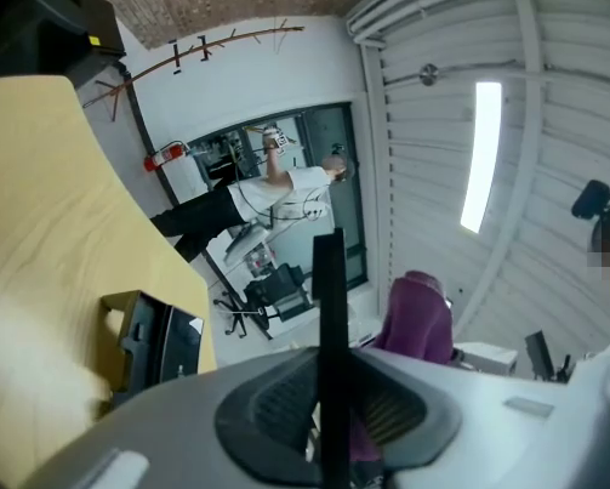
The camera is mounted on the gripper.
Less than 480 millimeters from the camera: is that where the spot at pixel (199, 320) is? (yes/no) Yes.
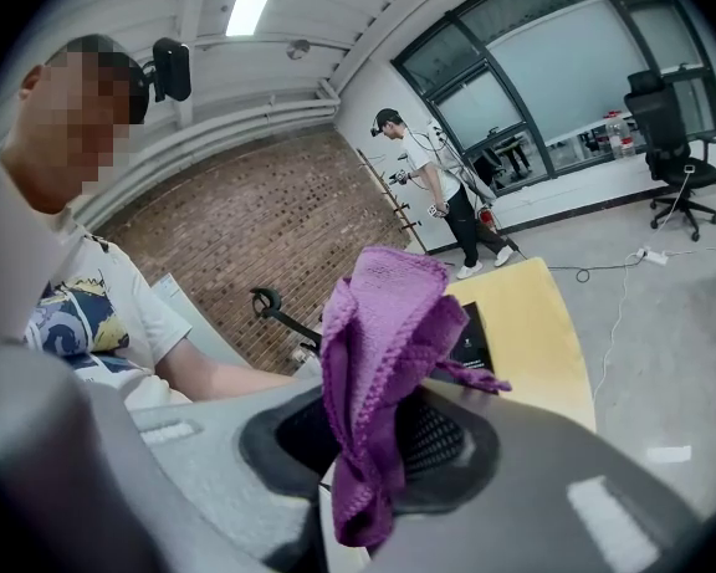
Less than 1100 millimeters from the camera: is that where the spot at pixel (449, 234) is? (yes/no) No.
